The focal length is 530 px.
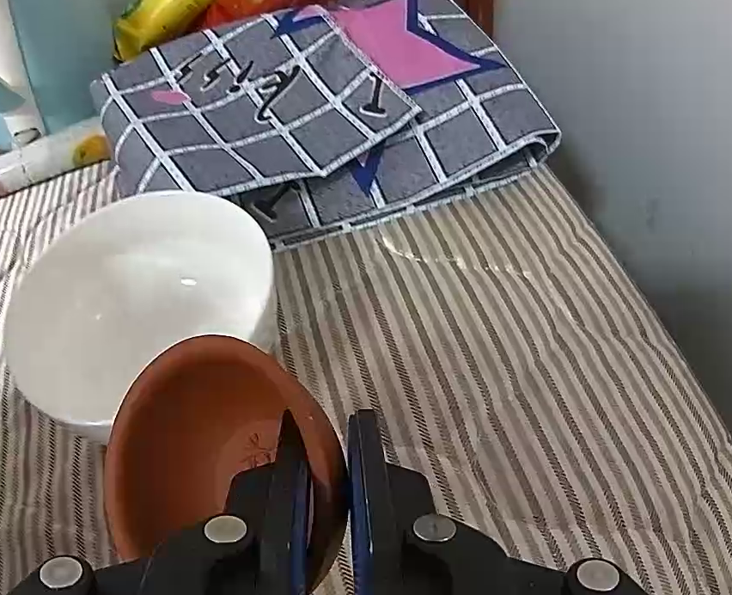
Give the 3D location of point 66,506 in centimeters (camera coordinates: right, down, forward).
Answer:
(-13.5, 9.7, 20.1)

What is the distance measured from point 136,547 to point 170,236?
17.2 cm

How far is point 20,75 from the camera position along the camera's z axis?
0.31 m

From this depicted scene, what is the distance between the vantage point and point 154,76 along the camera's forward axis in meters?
0.32

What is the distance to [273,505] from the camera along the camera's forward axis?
83 mm

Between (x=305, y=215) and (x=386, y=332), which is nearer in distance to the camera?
(x=386, y=332)

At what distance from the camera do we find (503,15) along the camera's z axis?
19.97 inches

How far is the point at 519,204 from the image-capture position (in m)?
0.31

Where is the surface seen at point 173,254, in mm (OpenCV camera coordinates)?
(-93, -21, 245)

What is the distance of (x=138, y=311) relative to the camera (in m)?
0.24

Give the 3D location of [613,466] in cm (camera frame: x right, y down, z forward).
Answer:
(10.9, 7.4, 20.7)

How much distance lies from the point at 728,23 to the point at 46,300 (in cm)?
41.8

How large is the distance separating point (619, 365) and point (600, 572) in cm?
19.5

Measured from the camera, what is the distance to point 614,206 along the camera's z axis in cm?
44.6

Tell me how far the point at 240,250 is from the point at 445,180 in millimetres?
132

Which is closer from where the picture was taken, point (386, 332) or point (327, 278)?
point (386, 332)

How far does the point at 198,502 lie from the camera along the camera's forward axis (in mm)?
118

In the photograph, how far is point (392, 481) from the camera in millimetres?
92

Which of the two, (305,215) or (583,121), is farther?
(583,121)

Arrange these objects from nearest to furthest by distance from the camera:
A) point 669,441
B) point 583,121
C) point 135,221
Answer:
point 669,441
point 135,221
point 583,121

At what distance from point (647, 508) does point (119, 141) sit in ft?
1.11

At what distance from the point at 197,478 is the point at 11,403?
0.19 meters

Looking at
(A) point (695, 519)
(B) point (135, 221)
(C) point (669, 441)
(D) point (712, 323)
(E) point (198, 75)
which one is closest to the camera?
(A) point (695, 519)
